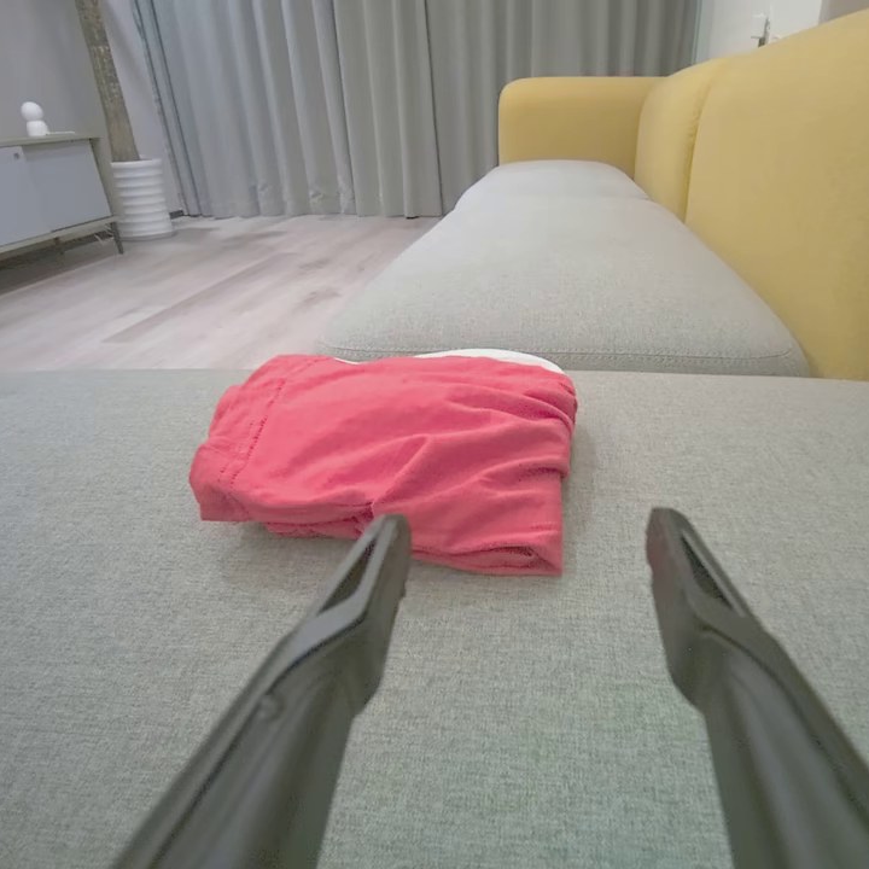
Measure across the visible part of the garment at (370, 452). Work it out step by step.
Physical span ≈ 15.9 cm
Endpoints: (208, 434), (565, 474)
Apparent span = √((565 − 208)² + (474 − 434)²) = 359 px
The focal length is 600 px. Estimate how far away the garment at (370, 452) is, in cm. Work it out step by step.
Distance from the camera = focal length × physical span ÷ apparent span = 600 × 15.9 ÷ 359 = 26.6 cm
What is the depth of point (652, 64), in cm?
314.8
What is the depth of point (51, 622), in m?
0.222
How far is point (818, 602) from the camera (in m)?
0.234
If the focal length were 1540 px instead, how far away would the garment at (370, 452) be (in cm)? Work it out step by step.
Distance from the camera = focal length × physical span ÷ apparent span = 1540 × 15.9 ÷ 359 = 68.2 cm
